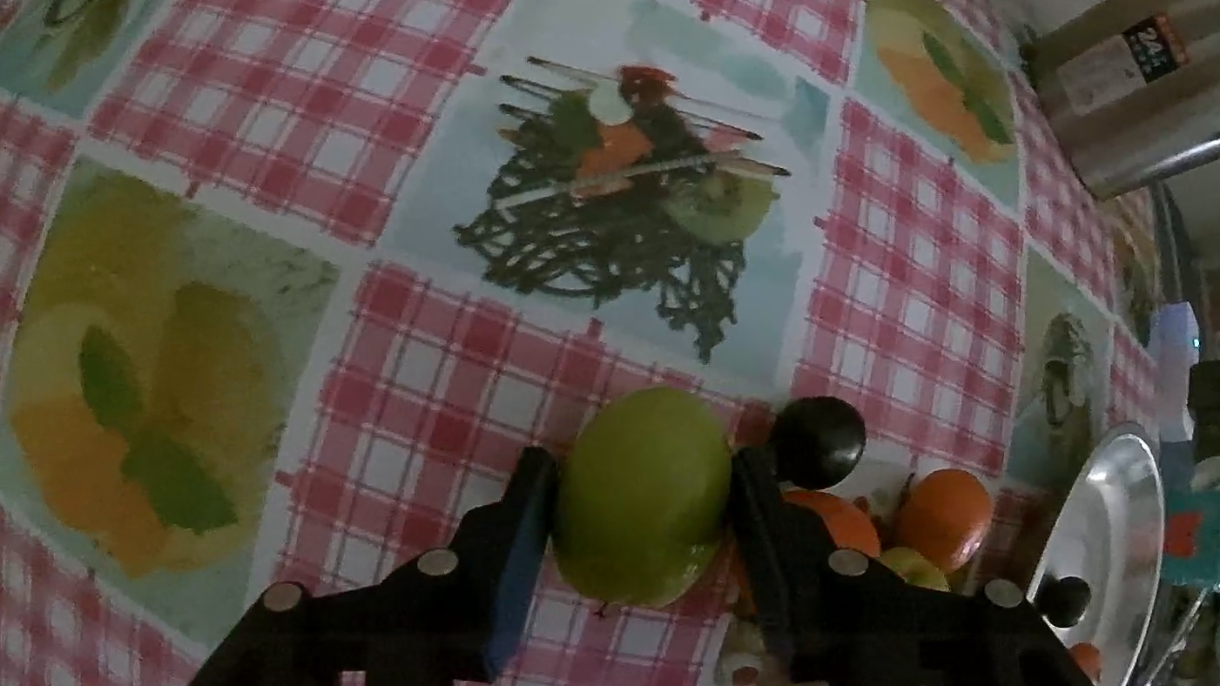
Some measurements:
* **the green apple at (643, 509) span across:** 3.4 centimetres
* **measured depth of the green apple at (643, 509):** 9.9 centimetres
